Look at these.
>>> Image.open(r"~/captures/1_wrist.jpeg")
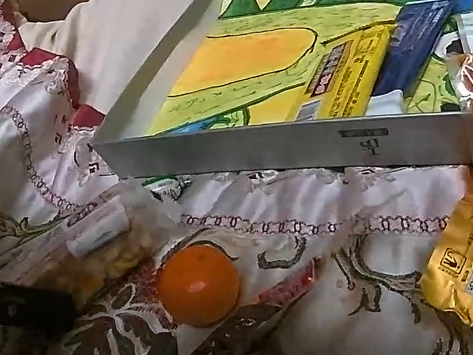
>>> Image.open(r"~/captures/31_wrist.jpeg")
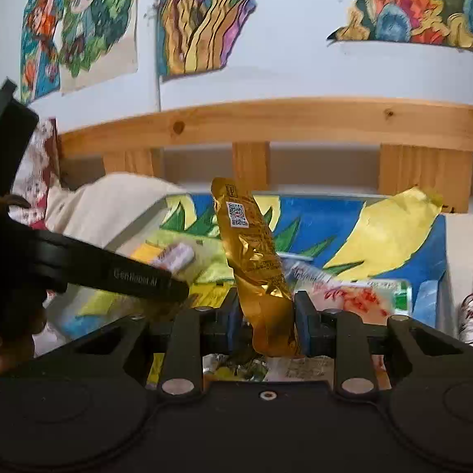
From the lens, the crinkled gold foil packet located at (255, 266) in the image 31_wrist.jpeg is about 13.6 centimetres away.
